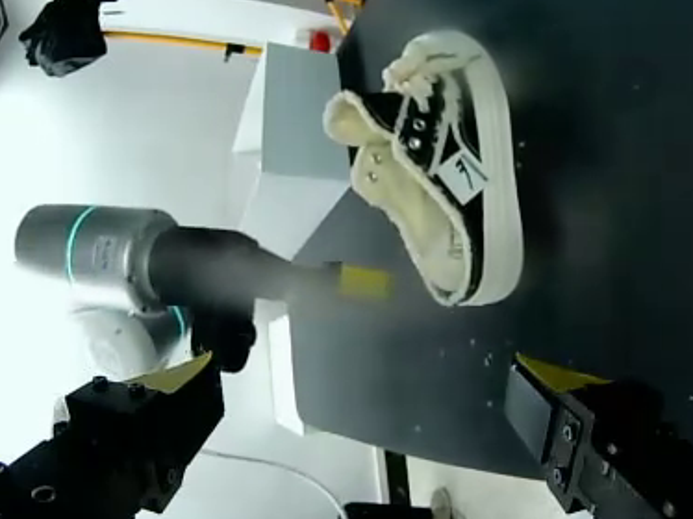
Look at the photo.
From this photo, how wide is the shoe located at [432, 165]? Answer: 12.3 centimetres
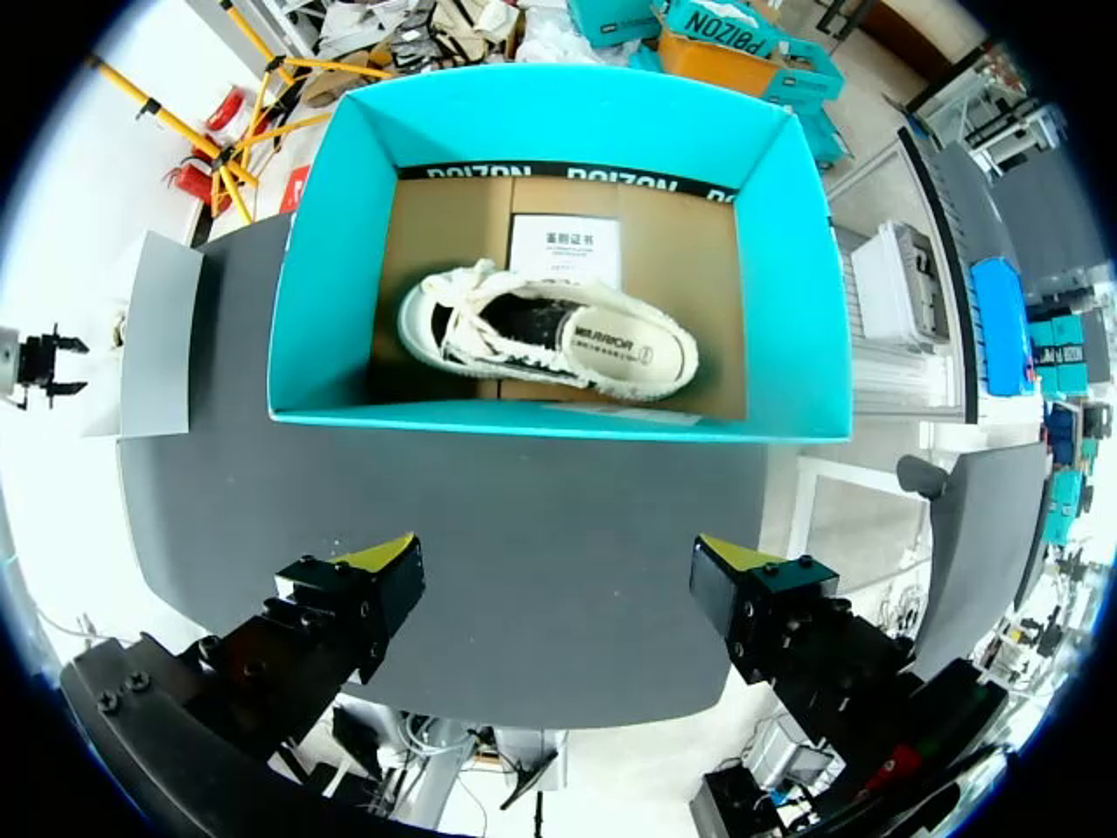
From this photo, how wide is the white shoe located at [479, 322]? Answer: 7.8 centimetres
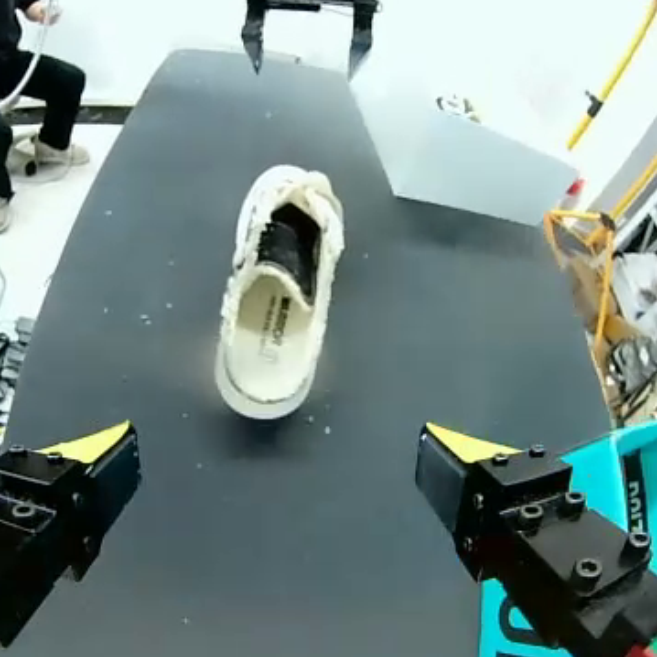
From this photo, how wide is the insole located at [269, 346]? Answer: 5.7 centimetres
